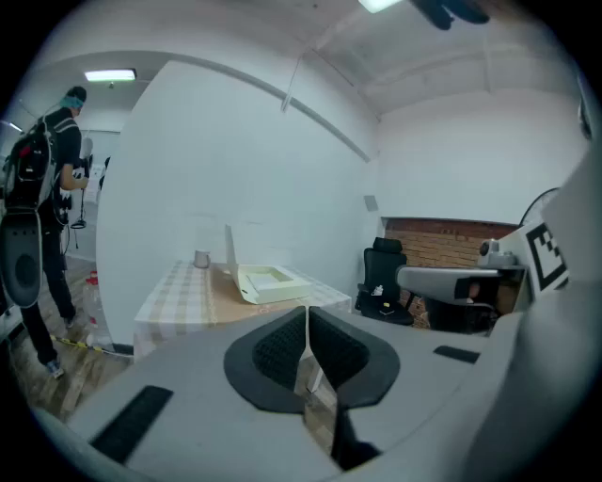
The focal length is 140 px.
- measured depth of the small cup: 26 inches.
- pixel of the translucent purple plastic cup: Not in this picture.
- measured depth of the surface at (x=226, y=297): 18 inches.
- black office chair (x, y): (x=381, y=272)
